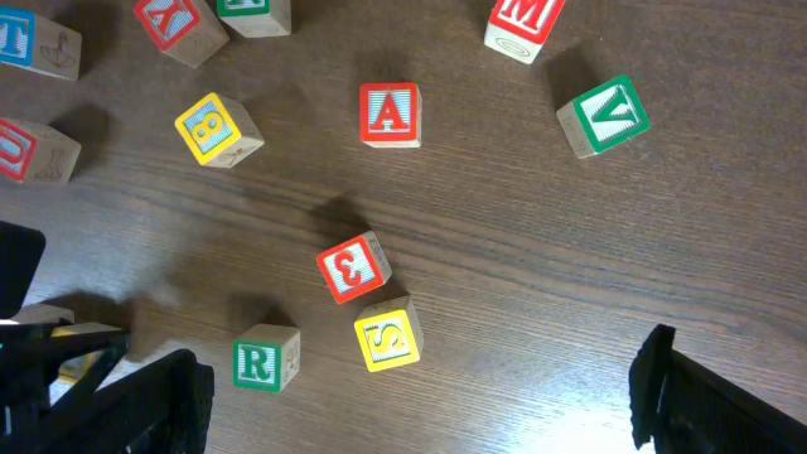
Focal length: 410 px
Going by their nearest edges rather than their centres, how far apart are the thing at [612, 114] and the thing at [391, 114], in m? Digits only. 0.07
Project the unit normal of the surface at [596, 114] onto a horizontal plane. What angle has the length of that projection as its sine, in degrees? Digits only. 1
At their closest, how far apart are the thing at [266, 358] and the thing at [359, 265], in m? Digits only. 0.04
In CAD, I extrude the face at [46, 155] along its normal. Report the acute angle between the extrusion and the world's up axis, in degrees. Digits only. 90
